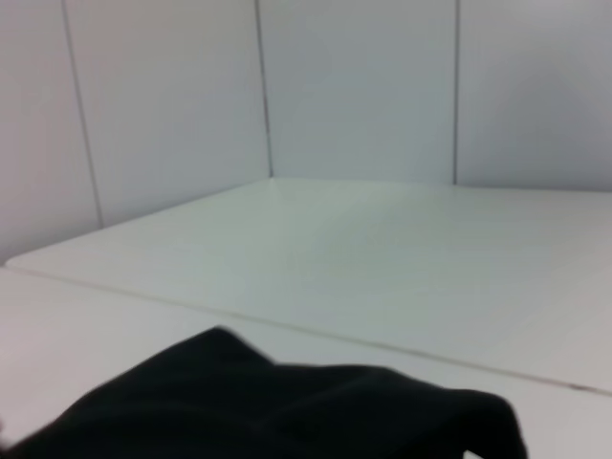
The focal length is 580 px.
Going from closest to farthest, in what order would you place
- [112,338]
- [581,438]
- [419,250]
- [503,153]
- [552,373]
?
[581,438]
[552,373]
[112,338]
[419,250]
[503,153]

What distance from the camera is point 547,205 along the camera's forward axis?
0.823 metres

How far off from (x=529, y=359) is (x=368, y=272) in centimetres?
23.0

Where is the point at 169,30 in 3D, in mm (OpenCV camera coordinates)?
(-238, -337, 980)

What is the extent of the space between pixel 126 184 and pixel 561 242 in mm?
666

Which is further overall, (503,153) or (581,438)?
(503,153)

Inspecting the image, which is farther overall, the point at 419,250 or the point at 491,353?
the point at 419,250

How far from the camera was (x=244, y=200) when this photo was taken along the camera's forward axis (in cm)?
103.3

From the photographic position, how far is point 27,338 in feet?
1.707

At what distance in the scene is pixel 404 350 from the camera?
0.435 metres

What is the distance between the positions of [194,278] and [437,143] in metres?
0.522

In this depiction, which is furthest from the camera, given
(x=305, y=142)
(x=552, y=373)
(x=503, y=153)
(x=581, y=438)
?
(x=305, y=142)

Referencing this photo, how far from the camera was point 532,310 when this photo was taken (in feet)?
1.593

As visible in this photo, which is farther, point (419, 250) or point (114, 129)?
point (114, 129)

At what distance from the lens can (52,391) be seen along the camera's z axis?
1.378 feet

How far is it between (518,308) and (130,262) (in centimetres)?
46.3

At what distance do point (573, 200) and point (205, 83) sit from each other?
646 millimetres

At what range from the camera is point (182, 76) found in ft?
3.323

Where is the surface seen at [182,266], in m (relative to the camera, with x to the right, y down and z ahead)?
(-0.154, 0.042, 0.687)

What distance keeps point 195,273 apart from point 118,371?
0.738 ft

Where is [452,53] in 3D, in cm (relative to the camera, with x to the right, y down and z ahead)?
(22.2, -28.0, 91.8)

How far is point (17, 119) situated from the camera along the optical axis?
2.666 ft

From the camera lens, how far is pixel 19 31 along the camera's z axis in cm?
79.7
